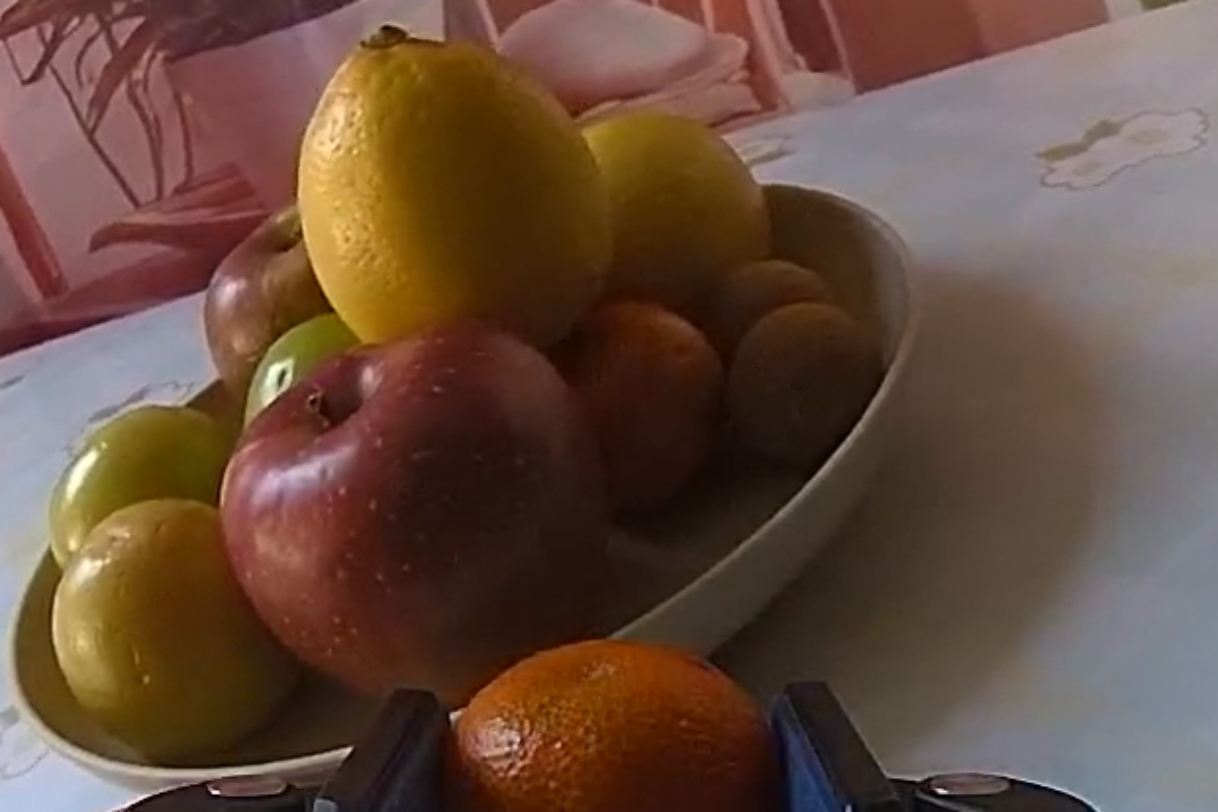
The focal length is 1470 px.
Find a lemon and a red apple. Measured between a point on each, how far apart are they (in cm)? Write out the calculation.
Lemon: pixel (442, 179), depth ≈ 24.3 cm
Red apple: pixel (408, 507), depth ≈ 20.7 cm
Difference across the image ≈ 5.1 cm
Depth difference = 24.3 - 20.7 = 3.6 cm
Straight-line distance = √(difference across the image² + depth difference²) = √(5.1² + 3.6²) = 6.2 cm
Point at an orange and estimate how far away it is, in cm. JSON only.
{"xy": [605, 771], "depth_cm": 12.1}
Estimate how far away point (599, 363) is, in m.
0.258
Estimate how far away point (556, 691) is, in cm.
12.5
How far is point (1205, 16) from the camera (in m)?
0.400
